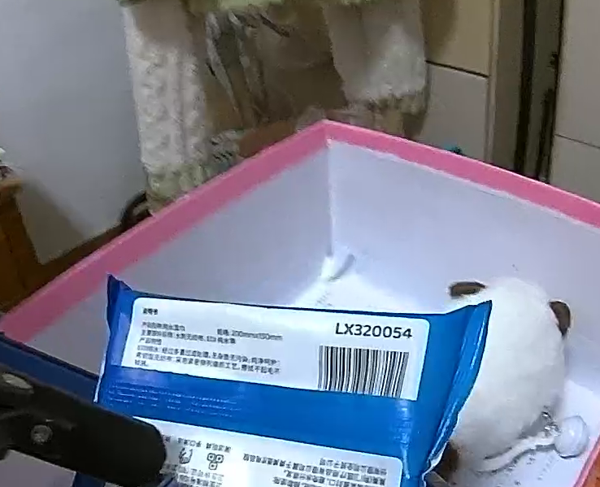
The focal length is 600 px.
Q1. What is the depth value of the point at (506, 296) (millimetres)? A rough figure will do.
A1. 263 mm.

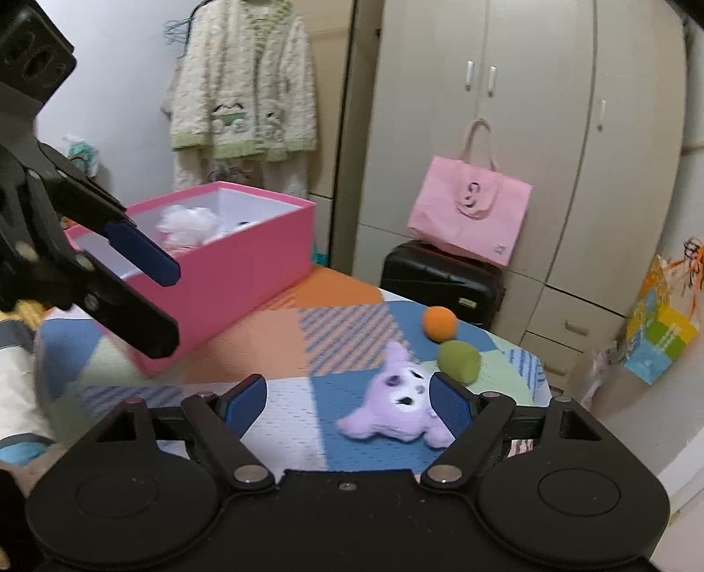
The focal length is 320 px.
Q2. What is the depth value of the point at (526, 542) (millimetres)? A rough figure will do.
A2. 33 mm.

